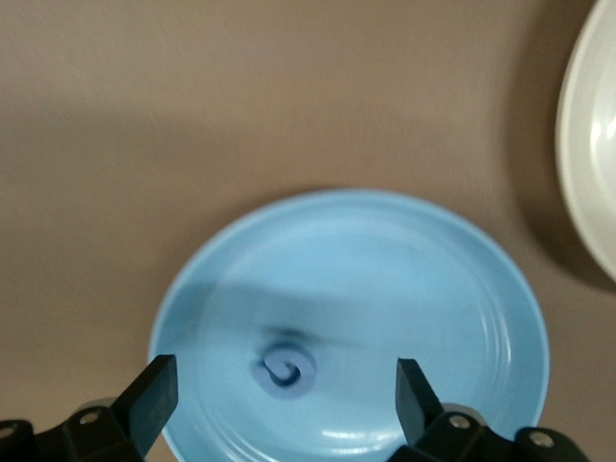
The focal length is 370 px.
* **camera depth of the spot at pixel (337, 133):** 178 mm.
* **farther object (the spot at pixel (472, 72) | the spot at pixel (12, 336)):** The spot at pixel (12, 336).
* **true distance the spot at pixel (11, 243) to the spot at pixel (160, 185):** 87 mm.
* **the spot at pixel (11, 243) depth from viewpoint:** 193 mm.
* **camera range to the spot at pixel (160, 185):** 185 mm.
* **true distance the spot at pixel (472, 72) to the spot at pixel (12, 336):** 276 mm.
